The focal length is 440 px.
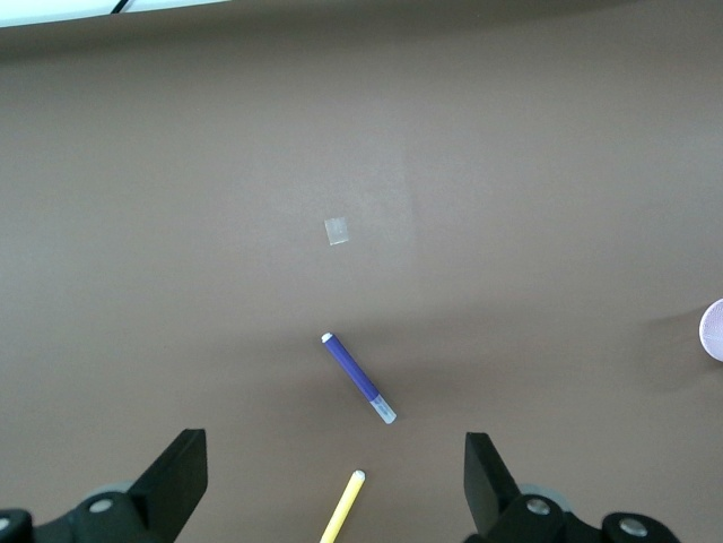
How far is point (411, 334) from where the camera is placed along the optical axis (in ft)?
1.739

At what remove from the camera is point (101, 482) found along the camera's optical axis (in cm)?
54.4

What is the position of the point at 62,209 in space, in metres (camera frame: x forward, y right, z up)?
(0.523, -0.364, 0.080)

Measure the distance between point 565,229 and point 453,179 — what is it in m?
0.147

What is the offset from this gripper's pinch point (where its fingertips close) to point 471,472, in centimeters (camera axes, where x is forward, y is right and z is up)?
(-2.3, 4.5, -0.1)

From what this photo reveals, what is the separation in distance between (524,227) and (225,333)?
1.253 feet

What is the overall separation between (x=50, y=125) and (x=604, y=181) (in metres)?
0.663

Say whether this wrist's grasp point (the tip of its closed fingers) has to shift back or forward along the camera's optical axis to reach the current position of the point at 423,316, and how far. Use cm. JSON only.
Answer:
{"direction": "forward", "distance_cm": 36.4}

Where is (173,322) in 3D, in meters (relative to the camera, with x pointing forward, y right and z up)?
(0.532, -0.233, -0.057)

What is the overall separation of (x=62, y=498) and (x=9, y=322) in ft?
0.751

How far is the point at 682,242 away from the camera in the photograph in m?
0.520

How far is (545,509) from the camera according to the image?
10.2cm

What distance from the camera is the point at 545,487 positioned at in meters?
0.540

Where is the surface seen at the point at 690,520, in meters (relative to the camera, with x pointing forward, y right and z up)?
(0.541, 0.405, -0.303)

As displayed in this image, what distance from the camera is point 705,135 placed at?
1.679 ft

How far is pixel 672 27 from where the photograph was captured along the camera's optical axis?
505mm

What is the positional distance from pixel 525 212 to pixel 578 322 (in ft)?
0.489

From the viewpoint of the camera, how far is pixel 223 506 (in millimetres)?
545

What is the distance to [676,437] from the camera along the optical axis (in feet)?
1.756

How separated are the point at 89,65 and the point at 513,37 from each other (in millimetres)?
499

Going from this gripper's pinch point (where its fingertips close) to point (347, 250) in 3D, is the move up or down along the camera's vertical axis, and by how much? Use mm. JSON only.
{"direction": "up", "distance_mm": 93}

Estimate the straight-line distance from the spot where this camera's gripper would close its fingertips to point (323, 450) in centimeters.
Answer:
40.8
